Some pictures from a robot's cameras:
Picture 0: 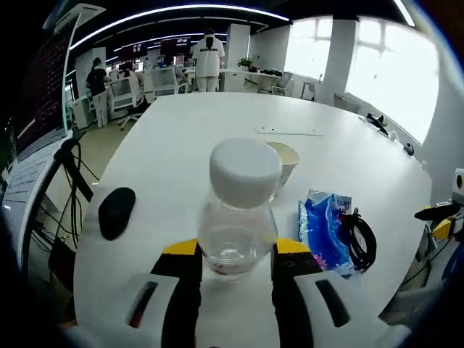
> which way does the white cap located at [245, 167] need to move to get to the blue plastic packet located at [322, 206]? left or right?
right
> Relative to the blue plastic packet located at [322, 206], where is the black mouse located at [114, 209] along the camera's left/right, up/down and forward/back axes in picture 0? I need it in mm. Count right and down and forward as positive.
[-345, 6, -29]
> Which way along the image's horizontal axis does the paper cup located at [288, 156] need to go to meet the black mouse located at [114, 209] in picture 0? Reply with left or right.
left
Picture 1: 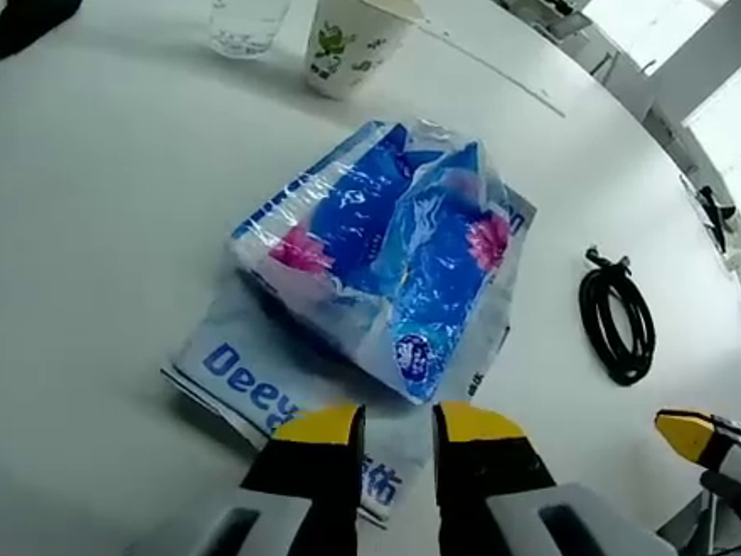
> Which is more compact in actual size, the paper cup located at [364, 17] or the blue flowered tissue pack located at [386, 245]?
paper cup
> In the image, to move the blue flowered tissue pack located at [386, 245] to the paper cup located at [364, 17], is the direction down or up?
up
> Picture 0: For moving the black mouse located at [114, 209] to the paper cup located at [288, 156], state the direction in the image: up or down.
up
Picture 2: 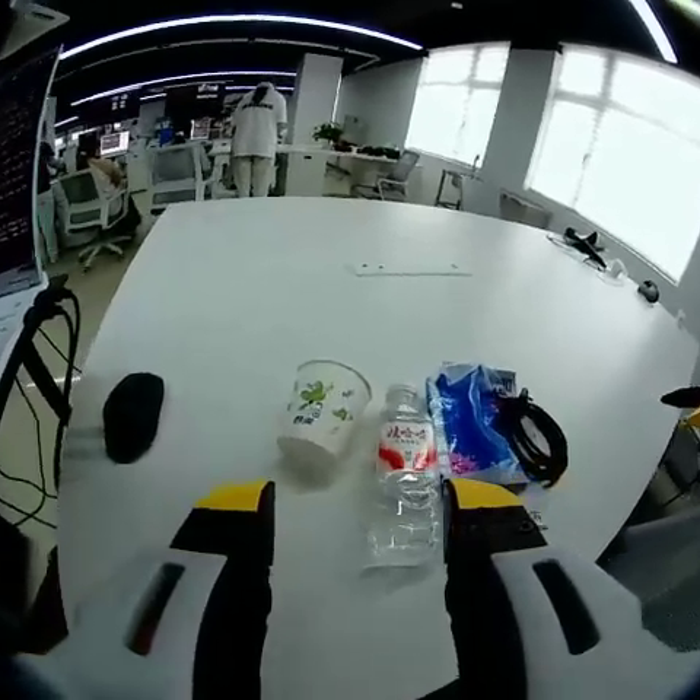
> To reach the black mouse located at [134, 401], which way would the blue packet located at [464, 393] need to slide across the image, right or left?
left
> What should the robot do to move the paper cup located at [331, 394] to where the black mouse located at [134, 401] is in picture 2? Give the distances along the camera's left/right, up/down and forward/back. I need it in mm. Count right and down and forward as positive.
[-200, 15, -9]
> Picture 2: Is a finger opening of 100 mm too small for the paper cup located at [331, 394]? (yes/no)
no
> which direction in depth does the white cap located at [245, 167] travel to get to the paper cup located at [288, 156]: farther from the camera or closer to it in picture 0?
farther
